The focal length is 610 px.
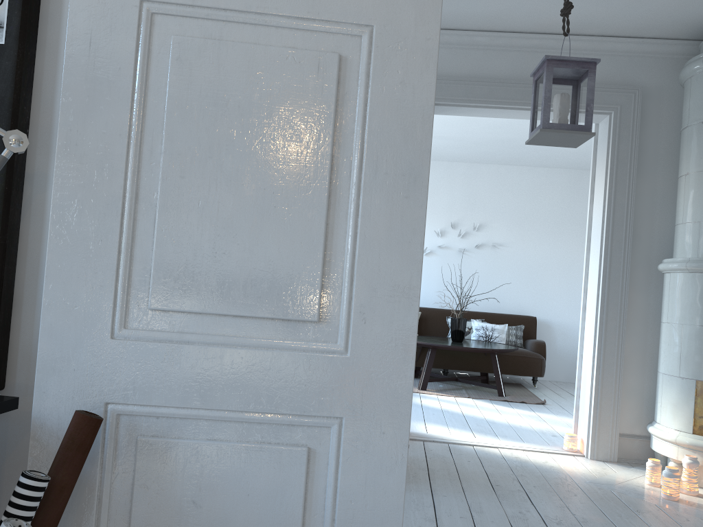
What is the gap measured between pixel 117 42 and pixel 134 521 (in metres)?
0.85

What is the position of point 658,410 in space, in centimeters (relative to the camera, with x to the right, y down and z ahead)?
(192, 85, 380)

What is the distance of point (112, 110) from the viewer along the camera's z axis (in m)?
1.08

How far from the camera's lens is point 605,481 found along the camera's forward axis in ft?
11.6

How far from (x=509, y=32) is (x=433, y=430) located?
9.40 ft

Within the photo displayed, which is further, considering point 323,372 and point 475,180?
point 475,180

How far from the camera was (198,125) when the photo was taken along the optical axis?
1088 millimetres

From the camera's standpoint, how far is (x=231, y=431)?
3.58 ft

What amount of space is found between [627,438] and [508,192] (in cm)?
462

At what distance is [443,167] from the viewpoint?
26.8ft

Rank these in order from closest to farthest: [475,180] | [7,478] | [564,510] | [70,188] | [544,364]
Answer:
[70,188], [7,478], [564,510], [544,364], [475,180]

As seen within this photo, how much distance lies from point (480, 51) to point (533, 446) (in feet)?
9.05

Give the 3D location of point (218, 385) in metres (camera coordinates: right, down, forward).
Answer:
(-0.24, 0.20, 1.08)

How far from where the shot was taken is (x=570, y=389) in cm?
732

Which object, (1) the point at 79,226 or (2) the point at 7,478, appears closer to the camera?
(1) the point at 79,226

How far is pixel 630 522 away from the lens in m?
2.89

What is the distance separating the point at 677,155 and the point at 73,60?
4060mm

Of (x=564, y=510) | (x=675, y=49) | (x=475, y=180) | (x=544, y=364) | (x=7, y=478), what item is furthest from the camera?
(x=475, y=180)

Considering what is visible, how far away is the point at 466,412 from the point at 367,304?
4.49 meters

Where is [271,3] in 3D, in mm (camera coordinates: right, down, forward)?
(-145, -492, 1102)

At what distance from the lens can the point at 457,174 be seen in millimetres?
8160

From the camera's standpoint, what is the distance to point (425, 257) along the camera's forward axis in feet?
26.8

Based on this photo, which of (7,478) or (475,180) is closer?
(7,478)
